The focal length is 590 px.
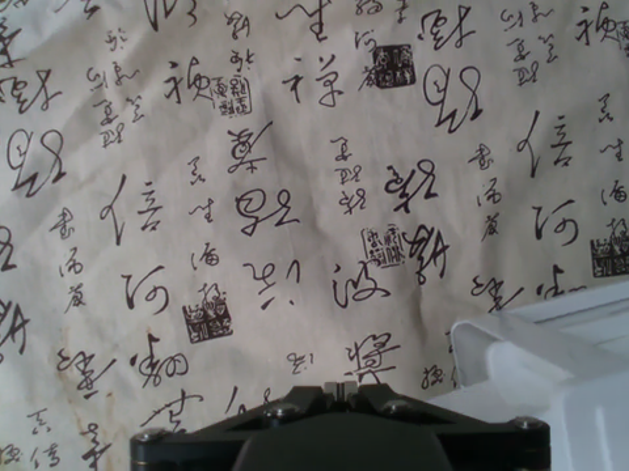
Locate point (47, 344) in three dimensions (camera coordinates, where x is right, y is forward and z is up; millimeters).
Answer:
(-186, 429, -76)

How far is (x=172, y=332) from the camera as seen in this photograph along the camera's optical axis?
0.427 m

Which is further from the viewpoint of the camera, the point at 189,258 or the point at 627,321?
the point at 189,258

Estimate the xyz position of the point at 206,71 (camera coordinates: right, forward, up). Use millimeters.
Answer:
(-78, 432, 118)

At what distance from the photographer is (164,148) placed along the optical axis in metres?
0.431

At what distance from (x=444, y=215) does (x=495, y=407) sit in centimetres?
18.1

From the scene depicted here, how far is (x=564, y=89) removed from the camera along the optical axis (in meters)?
0.429

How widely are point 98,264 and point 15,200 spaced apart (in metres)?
0.073

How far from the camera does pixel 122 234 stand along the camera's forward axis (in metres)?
0.429

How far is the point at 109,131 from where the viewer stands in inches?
17.03

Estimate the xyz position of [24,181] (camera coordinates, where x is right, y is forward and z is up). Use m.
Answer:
(-0.203, 0.431, 0.038)

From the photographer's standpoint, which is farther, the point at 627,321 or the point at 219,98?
the point at 219,98

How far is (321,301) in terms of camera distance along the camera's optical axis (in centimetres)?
41.9

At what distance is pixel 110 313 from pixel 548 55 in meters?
0.369

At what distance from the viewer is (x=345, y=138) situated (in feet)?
1.413

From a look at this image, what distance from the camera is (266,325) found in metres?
0.423

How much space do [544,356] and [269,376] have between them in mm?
209

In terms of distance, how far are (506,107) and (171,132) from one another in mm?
245

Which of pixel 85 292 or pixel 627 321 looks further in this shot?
pixel 85 292

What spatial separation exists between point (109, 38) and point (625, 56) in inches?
14.85

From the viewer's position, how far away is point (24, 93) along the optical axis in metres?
0.431
